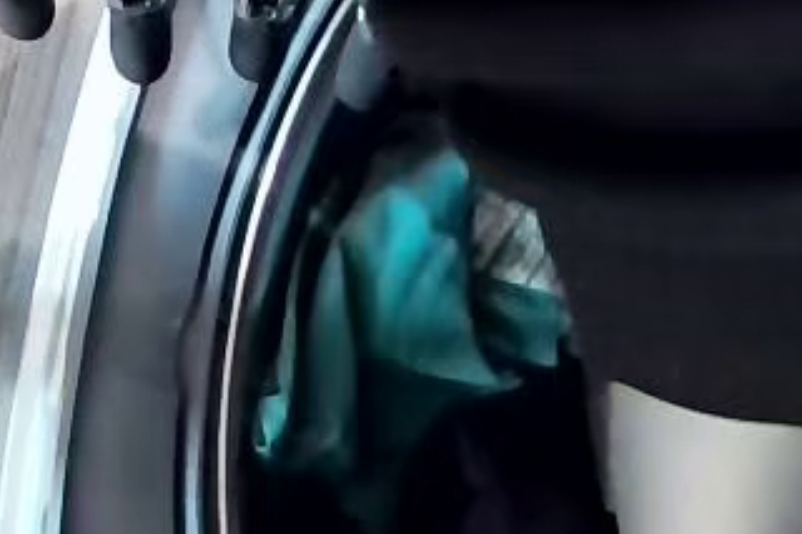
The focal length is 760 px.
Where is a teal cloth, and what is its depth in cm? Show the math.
Location: (397, 334)
Opposite edges: (261, 457), (470, 251)
Size in pixels = sqrt((470 - 261)^2 + (457 - 251)^2) = 293 px
Actual size: about 13.0 cm
Distance from the camera = focal length * actual size / size in pixels = 760 * 13.0 / 293 = 33.7 cm
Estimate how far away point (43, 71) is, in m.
0.596
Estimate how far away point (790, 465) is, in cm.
8.9
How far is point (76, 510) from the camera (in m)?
0.259
